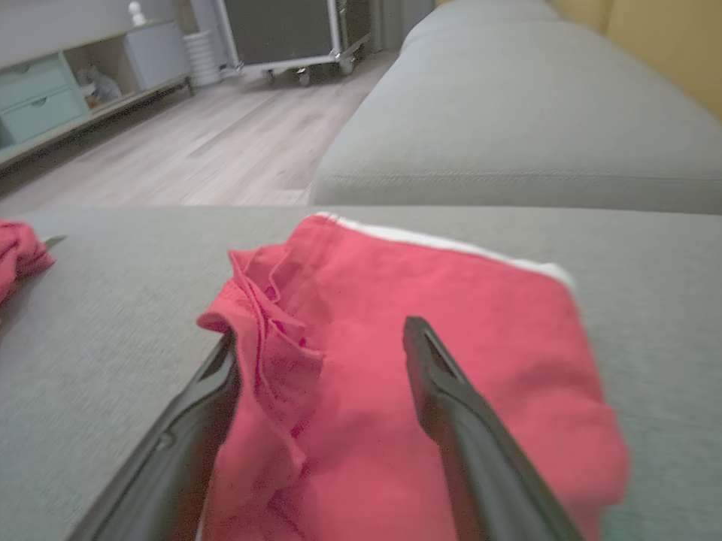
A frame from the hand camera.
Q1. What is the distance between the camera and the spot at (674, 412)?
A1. 164mm

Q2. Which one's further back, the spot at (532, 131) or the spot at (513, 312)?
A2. The spot at (532, 131)

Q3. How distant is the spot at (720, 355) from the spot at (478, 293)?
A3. 124mm

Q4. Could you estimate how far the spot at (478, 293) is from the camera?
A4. 178mm

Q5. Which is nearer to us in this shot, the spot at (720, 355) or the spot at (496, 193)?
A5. The spot at (720, 355)

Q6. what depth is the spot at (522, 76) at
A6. 680mm

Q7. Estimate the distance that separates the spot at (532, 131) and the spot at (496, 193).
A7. 104mm

